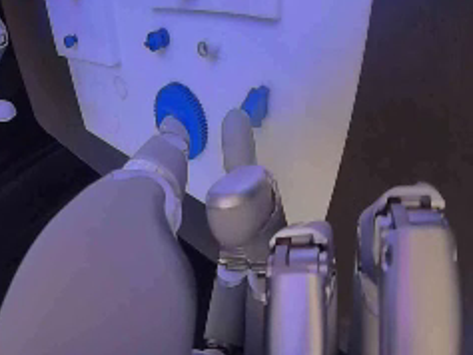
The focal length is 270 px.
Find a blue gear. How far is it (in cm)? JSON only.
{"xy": [174, 98], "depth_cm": 23.3}
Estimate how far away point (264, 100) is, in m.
0.180
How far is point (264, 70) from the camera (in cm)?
17.5
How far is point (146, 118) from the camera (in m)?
0.301
